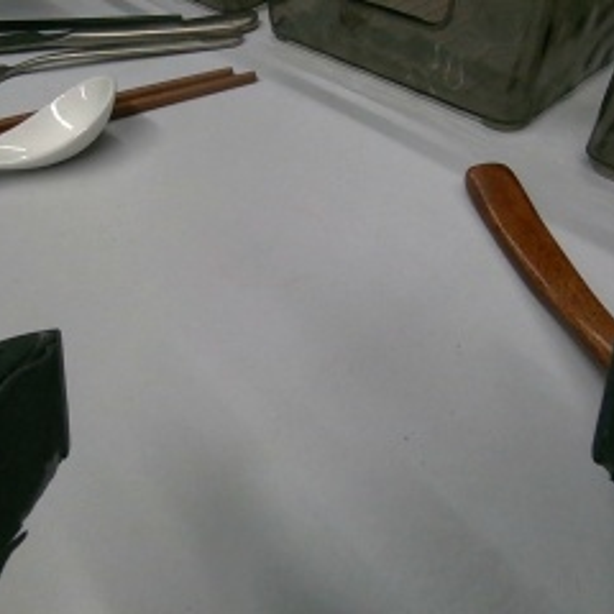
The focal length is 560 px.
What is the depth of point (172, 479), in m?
0.142
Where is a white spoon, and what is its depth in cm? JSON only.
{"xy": [60, 129], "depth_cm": 23.5}
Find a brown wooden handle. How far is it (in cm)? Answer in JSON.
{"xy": [505, 208], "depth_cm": 17.8}
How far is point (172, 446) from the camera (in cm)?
14.8
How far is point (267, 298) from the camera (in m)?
0.176
